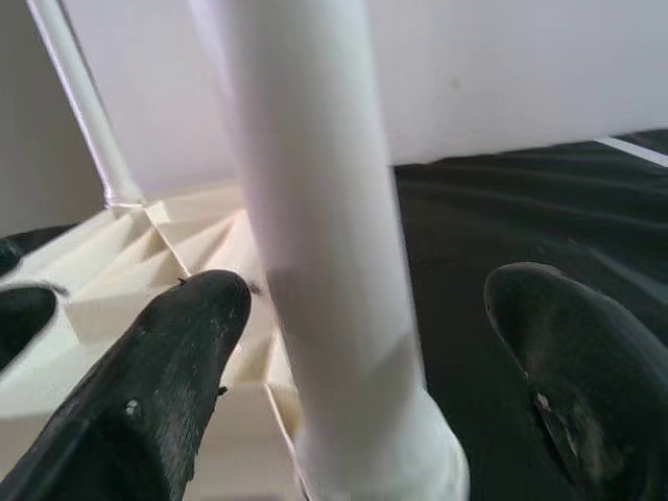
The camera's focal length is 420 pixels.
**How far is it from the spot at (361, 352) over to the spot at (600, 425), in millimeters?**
A string stretched from the spot at (361, 352) to the spot at (600, 425) would measure 48 mm.

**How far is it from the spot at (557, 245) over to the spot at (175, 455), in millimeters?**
A string stretched from the spot at (557, 245) to the spot at (175, 455) would measure 353 mm.

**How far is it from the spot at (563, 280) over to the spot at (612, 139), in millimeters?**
A string stretched from the spot at (563, 280) to the spot at (612, 139) would measure 629 mm.

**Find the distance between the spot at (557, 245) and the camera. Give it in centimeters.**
The spot at (557, 245) appears at a camera distance of 34.7 cm.

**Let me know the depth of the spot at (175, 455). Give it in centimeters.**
In camera coordinates, the spot at (175, 455) has a depth of 6.4 cm.

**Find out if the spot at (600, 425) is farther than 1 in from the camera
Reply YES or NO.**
YES

